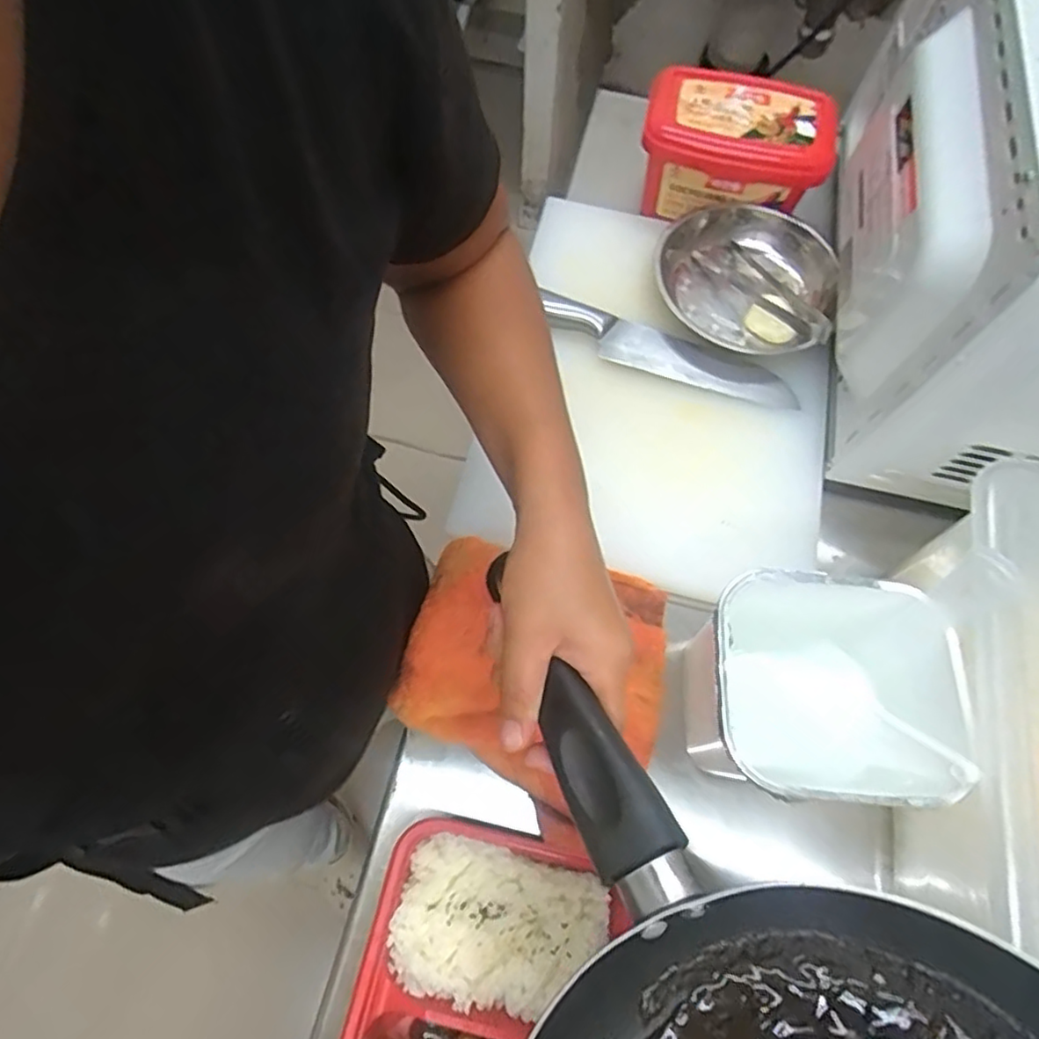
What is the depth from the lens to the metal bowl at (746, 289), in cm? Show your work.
Opposite edges: (656, 276), (838, 276)
Real size parallel to the image plane ≈ 15.6 cm
Size in the image = 838 - 656 = 182 px
Focal length ≈ 630 px
Depth = focal length × real size / size in the image = 630 × 15.6 / 182 = 54.0 cm
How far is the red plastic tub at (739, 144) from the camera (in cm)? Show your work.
Opposite edges: (641, 140), (837, 140)
Real size parallel to the image plane ≈ 17.7 cm
Size in the image = 837 - 641 = 196 px
Depth = focal length × real size / size in the image = 630 × 17.7 / 196 = 56.9 cm
